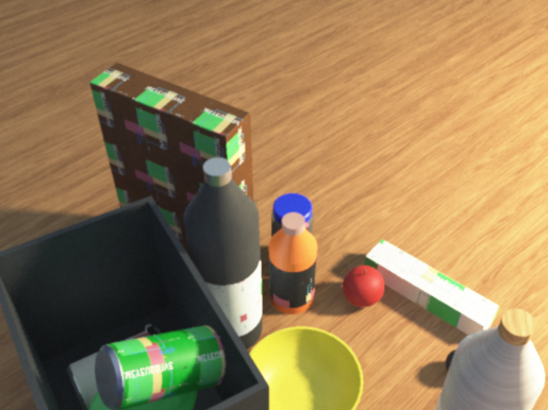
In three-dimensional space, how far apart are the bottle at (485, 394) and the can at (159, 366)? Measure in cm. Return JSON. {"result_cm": 31.7}
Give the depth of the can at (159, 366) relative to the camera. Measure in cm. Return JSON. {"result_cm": 67.4}
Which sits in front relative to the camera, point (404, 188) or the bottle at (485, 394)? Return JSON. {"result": "bottle at (485, 394)"}
